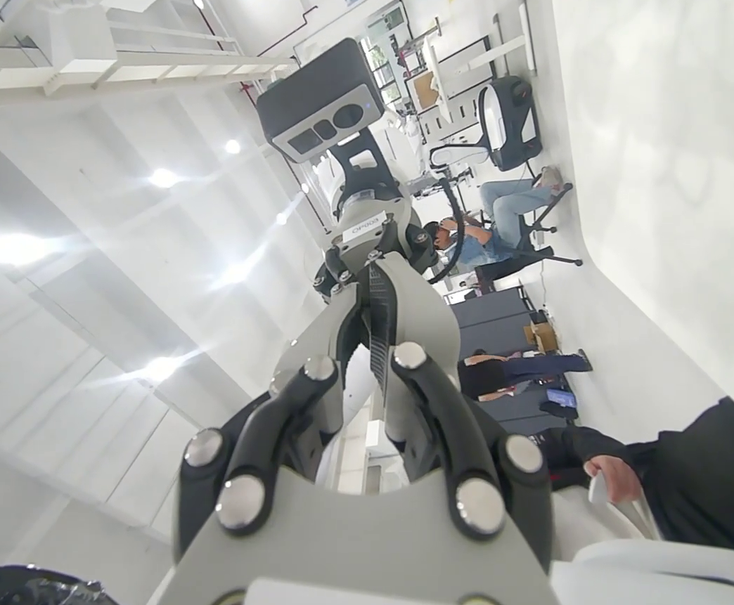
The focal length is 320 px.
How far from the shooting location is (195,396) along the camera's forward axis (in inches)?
180.56

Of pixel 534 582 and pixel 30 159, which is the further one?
pixel 30 159

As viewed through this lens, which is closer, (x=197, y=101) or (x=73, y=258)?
(x=73, y=258)

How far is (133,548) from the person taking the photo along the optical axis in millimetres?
3835

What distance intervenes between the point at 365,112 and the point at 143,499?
5.279 m

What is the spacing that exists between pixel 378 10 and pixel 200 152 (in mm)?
3877

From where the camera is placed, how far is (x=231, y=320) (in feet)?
16.383

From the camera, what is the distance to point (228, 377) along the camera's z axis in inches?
189.63

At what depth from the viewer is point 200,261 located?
186.79 inches

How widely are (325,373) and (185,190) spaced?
225.58 inches

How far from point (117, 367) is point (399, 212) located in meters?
4.962

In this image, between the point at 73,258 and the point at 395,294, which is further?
the point at 73,258

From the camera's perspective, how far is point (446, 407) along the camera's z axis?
2.88 inches

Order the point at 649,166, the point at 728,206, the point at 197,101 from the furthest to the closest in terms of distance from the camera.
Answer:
the point at 197,101 > the point at 649,166 > the point at 728,206

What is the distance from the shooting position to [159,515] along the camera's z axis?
404.3cm

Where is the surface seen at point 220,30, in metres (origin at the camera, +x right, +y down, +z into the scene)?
(-2.775, -5.160, 5.530)

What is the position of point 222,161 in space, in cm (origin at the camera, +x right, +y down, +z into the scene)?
(-257.8, -252.3, 536.0)

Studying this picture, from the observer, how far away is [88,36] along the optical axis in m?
3.612

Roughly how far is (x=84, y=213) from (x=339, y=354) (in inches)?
203.44

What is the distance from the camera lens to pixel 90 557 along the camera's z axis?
352.0 centimetres

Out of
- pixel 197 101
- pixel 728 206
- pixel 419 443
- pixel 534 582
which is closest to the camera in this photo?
pixel 534 582

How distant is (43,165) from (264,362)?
3790mm

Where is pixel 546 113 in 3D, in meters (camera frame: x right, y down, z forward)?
(1.310, -1.386, 2.197)
